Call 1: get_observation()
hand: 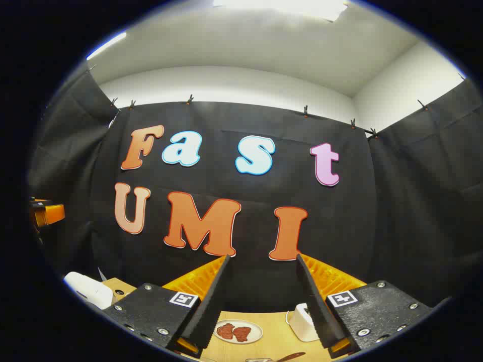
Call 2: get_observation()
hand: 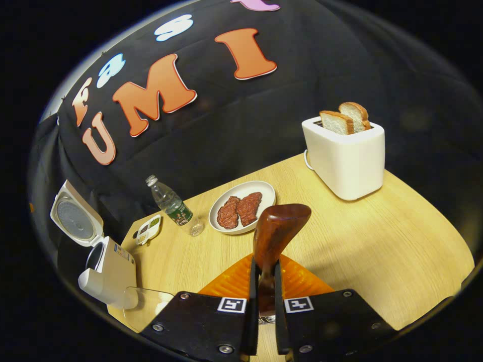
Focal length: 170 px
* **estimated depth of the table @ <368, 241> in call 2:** 19.2 cm
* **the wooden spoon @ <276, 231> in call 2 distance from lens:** 8.7 cm
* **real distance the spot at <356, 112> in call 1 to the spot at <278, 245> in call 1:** 279.6 cm
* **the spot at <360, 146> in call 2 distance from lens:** 21.1 cm
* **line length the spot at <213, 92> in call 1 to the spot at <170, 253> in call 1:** 216.1 cm
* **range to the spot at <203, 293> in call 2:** 7.5 cm
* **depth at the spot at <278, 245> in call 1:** 70.3 cm
